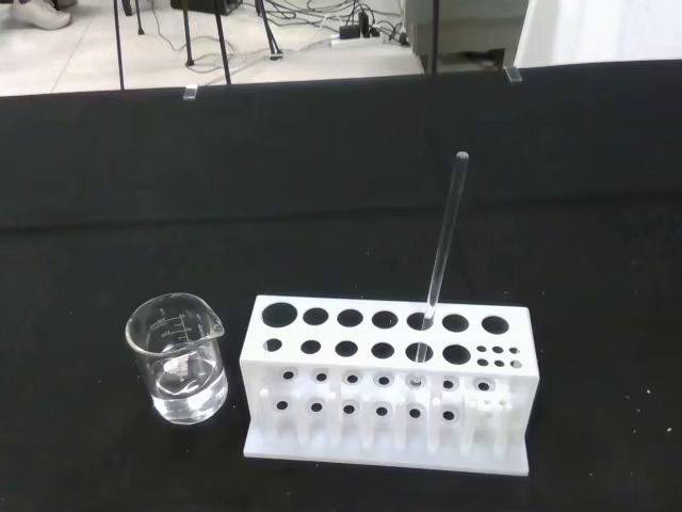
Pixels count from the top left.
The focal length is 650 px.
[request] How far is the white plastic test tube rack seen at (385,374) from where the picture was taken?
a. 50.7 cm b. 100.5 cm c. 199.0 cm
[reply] a. 50.7 cm
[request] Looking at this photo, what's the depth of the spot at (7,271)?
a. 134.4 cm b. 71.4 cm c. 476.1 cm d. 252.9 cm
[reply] b. 71.4 cm
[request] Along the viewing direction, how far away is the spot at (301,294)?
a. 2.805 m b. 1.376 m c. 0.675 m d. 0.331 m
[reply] c. 0.675 m
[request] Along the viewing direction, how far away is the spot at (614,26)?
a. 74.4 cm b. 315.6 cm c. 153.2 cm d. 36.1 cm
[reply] c. 153.2 cm
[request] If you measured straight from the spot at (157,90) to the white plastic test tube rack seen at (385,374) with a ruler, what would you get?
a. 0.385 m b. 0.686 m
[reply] b. 0.686 m
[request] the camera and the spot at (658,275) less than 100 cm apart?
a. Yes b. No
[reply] a. Yes
